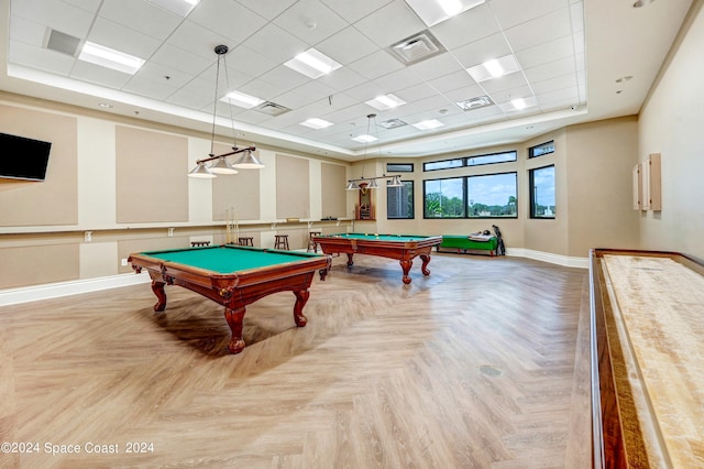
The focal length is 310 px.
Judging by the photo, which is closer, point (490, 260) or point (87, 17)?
point (87, 17)

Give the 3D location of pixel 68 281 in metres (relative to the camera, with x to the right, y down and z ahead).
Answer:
(-4.67, 0.77, 5.15)

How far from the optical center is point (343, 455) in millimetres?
1657

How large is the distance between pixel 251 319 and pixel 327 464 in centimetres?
241

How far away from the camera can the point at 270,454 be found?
5.49ft

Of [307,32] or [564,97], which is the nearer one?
[307,32]

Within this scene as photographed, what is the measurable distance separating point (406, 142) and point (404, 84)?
3.68 meters

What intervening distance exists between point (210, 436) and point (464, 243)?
8347 millimetres

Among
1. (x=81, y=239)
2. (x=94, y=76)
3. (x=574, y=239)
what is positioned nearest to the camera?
(x=94, y=76)

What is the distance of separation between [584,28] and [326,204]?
7.49 meters

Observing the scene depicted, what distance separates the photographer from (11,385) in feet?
7.71

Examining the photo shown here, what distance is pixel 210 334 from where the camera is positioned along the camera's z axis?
3.33m

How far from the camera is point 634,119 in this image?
596 centimetres

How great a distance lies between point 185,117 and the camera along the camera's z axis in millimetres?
5883

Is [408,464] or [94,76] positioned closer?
[408,464]

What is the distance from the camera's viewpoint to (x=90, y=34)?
3504 mm

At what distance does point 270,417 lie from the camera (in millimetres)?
1972

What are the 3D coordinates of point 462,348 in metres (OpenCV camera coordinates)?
(1.02, 1.05, 2.89)

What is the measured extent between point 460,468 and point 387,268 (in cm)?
546

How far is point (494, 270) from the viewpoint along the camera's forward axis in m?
6.62

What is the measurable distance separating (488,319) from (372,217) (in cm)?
688

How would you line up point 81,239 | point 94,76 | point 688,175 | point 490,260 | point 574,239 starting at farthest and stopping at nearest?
point 490,260 > point 574,239 > point 81,239 > point 94,76 > point 688,175

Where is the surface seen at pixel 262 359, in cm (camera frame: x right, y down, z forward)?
(-79, 110, 276)
